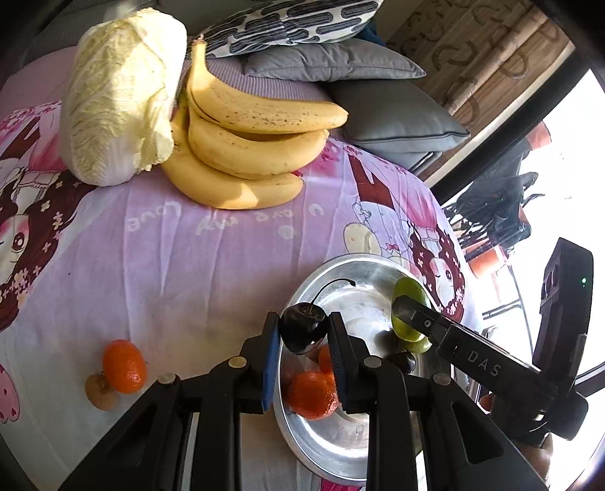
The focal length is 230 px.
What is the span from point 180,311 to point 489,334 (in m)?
0.376

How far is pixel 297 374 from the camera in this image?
17.3 centimetres

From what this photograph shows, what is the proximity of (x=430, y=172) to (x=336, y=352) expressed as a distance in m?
0.743

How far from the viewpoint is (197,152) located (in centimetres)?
17.2

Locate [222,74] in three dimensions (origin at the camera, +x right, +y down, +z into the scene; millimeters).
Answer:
(-157, -366, 329)

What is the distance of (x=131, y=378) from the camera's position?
103mm

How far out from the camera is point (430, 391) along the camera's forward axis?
0.194ft

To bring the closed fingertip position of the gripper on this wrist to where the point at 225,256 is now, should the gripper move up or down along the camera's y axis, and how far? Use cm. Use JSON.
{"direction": "up", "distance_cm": 3.8}

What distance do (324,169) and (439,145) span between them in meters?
0.336

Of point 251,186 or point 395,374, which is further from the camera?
point 251,186

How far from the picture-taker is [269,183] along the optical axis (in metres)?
0.227

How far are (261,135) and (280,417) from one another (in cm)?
24.2

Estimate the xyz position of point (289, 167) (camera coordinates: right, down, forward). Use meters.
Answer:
(-0.012, -0.090, 0.214)

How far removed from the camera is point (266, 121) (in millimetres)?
179

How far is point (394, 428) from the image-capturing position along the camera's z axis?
1.80 inches

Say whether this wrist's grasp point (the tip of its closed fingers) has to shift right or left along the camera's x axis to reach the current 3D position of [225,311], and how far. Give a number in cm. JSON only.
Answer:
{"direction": "left", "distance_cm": 6.0}

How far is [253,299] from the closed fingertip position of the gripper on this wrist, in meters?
0.071

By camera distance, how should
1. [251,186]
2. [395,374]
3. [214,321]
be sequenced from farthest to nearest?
1. [251,186]
2. [214,321]
3. [395,374]

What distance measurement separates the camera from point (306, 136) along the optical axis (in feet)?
0.737

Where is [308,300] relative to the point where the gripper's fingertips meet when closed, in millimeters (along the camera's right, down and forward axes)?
(6, 0, 63)

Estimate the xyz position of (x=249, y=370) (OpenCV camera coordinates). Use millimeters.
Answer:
(-18, 39, 74)

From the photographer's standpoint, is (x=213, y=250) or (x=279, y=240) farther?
(x=279, y=240)

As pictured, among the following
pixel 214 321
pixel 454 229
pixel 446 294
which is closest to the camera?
pixel 214 321

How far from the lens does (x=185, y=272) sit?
0.173m

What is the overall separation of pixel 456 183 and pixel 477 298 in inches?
24.32

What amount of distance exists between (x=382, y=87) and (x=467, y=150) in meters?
0.484

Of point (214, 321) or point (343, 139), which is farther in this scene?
point (343, 139)
